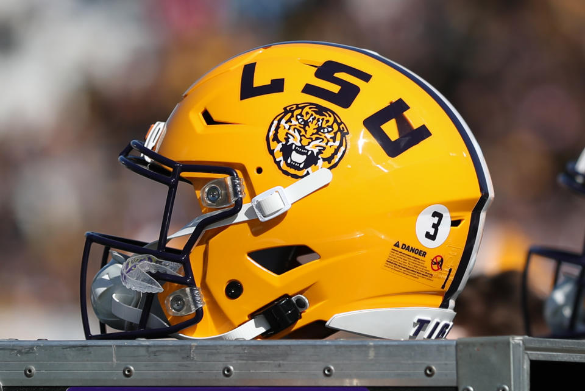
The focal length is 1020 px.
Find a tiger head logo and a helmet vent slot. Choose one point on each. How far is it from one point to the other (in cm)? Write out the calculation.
Tiger head logo: pixel (306, 139), depth ≈ 87.5 cm
Helmet vent slot: pixel (283, 257), depth ≈ 90.4 cm
Difference in the image plane ≈ 10.6 cm
Depth difference = 90.4 − 87.5 = 2.9 cm
Distance = √(difference in the image plane² + depth difference²) = √(10.6² + 2.9²) = 11.0 cm
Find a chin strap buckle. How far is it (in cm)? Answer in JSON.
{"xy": [283, 313], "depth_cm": 87.1}
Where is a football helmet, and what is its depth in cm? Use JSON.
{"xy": [300, 206], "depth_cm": 87.2}
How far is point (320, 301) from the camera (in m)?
0.880
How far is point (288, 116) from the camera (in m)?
0.885
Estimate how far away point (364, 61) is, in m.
0.936
